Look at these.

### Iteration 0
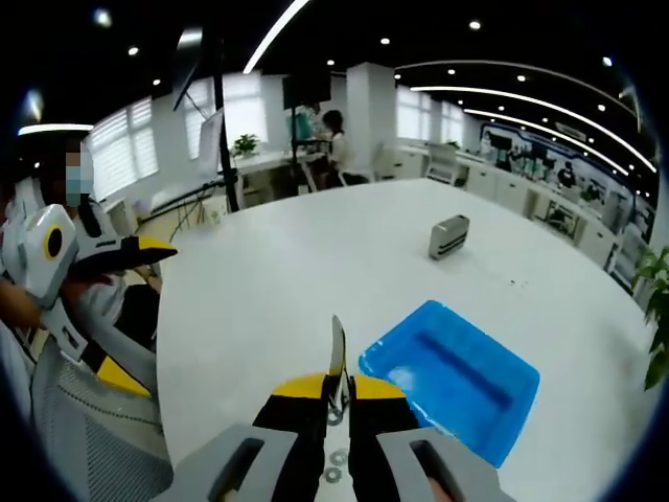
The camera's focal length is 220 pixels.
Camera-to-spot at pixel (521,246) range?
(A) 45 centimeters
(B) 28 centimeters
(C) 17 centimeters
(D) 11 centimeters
(A) 45 centimeters

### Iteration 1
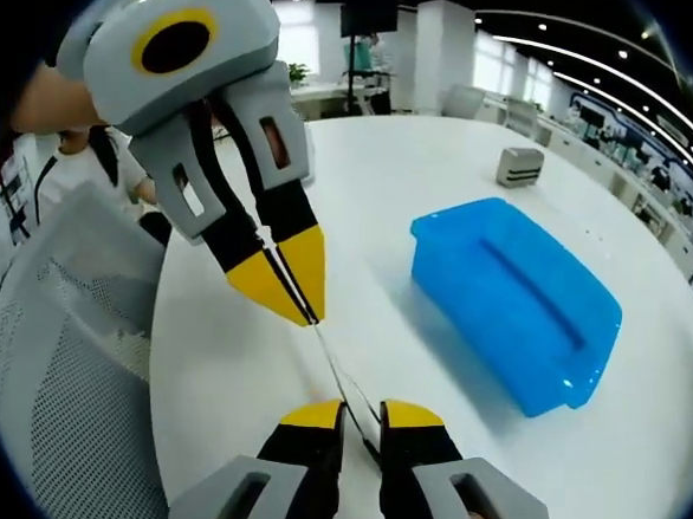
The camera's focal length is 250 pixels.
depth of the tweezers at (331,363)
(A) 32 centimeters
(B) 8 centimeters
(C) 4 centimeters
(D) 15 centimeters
(D) 15 centimeters
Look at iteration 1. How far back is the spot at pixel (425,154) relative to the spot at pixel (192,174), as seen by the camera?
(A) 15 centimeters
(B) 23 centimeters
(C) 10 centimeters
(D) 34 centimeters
(D) 34 centimeters
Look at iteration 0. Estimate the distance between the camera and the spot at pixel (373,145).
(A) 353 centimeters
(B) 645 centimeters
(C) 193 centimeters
(A) 353 centimeters
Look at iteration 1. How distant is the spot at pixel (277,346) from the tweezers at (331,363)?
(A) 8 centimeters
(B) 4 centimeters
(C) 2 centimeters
(B) 4 centimeters
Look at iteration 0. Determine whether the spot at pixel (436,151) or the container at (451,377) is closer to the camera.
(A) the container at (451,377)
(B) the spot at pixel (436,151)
(A) the container at (451,377)
